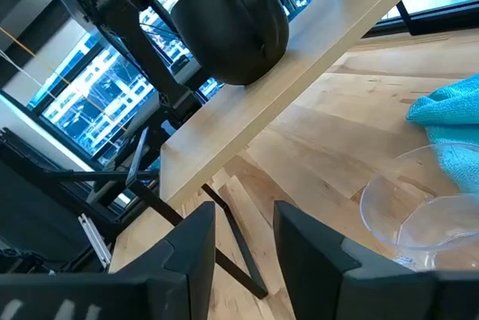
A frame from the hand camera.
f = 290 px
(1) State the gripper-frame displacement from the fingertips to the turquoise cloth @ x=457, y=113. [centimetres]
Solution: 20.0 right, 0.7 up and 16.1 forward
